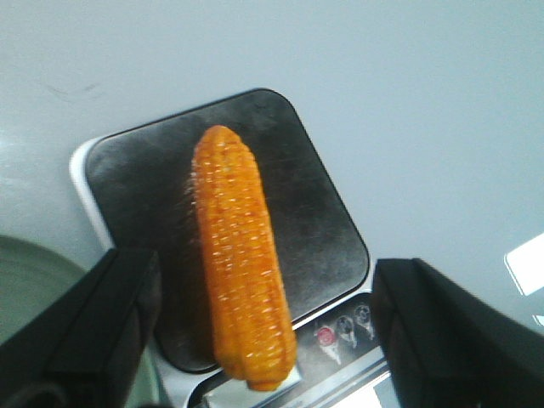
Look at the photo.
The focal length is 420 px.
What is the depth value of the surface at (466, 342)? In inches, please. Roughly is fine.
Approximately 3 in.
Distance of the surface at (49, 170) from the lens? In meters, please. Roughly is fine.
Close to 0.26 m.
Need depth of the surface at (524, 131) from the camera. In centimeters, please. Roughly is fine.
Depth: 37 cm.
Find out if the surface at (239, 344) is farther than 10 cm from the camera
yes
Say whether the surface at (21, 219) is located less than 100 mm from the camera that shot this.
no
